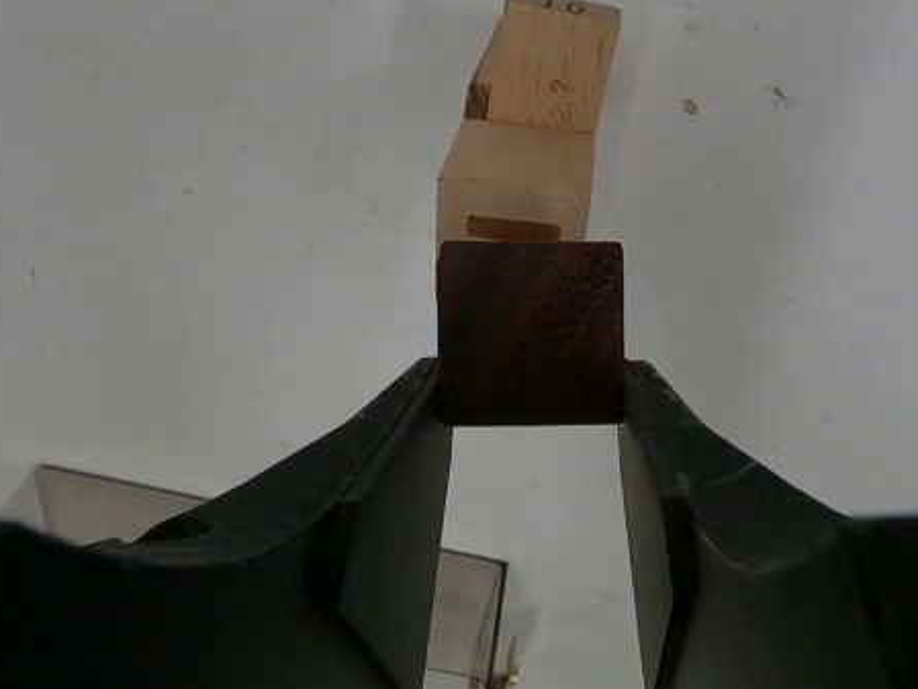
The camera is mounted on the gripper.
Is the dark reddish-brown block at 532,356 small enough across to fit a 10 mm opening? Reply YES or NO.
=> NO
